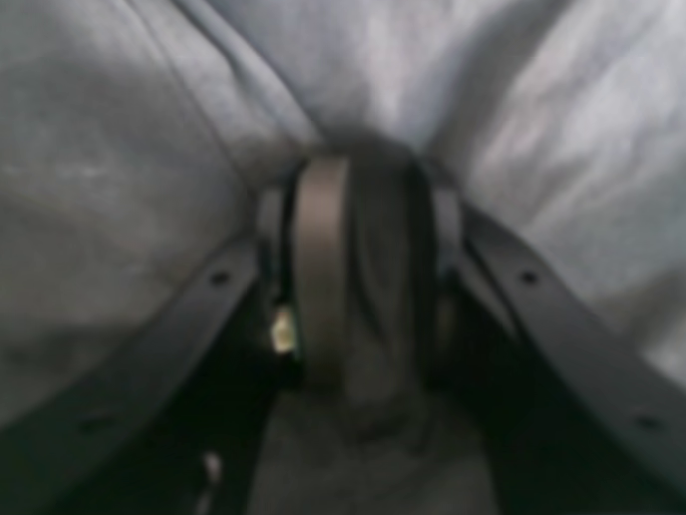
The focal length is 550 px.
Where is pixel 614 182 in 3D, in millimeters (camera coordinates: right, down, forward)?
(57, -16, 111)

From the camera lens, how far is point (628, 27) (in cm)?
10.5

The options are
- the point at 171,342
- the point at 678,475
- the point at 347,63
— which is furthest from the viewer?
the point at 347,63

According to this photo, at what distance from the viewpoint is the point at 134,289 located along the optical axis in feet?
0.37

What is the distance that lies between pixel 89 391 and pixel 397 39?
81mm

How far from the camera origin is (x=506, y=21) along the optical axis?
0.340 feet

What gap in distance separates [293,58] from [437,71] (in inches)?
1.13

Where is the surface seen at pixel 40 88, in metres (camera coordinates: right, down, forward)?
(-0.059, -0.034, 0.110)

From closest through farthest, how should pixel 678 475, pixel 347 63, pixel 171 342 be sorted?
pixel 678 475, pixel 171 342, pixel 347 63

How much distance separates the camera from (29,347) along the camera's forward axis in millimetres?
116

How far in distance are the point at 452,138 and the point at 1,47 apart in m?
0.09

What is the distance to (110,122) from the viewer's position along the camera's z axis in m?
0.11

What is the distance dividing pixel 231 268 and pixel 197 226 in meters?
0.03

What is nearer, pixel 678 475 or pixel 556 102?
pixel 678 475

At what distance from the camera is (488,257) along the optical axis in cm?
8.7

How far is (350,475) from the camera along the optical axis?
0.370ft

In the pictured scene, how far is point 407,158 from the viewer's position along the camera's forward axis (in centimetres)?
10.9

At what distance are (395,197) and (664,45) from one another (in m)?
0.07

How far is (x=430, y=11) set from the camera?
104 millimetres

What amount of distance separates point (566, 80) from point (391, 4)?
38mm

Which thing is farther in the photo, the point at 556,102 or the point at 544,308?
the point at 556,102

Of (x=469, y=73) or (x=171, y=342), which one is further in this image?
(x=469, y=73)

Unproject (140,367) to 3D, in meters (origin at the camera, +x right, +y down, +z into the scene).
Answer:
(-0.024, 0.013, 0.068)
